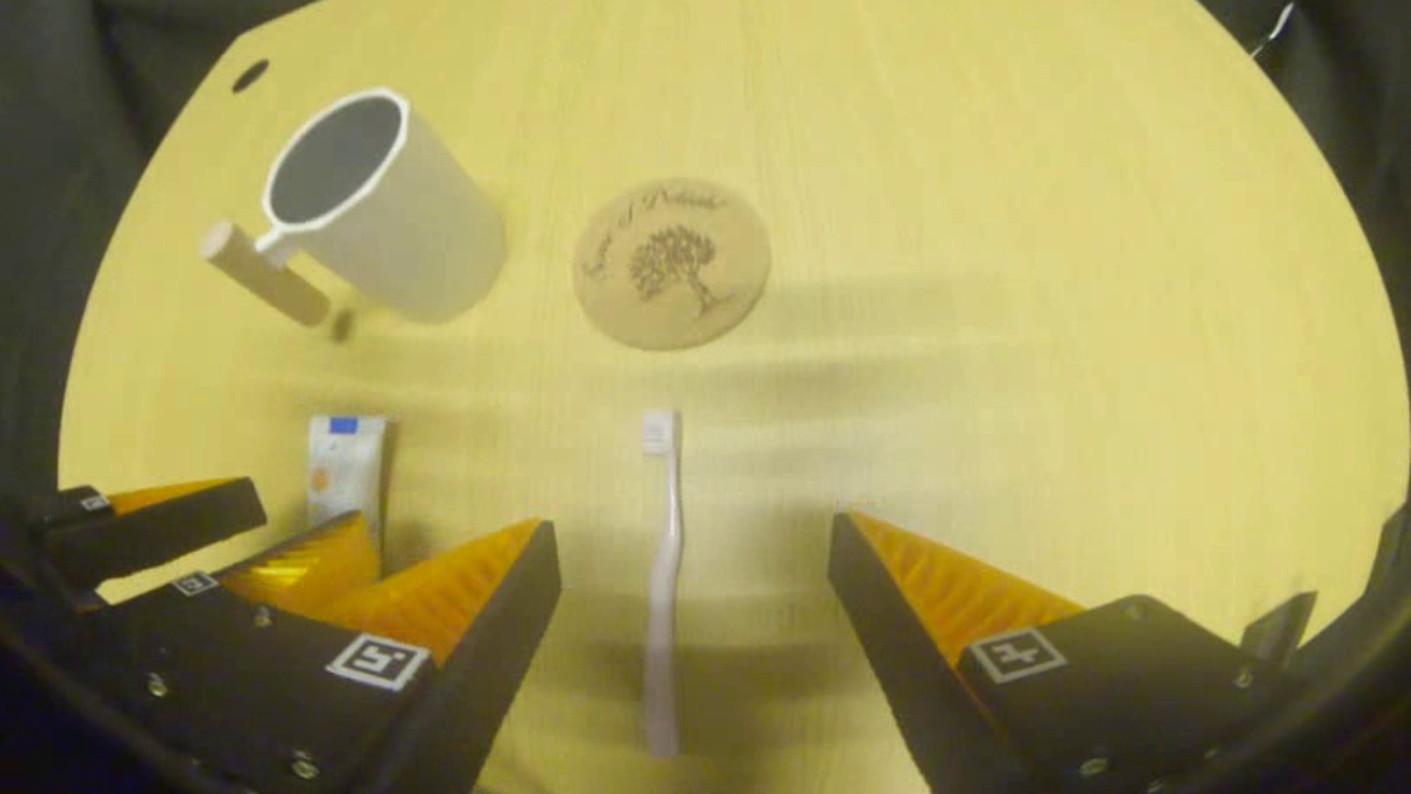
**Wider than 4 inches? I mean the round cork coaster.**
no

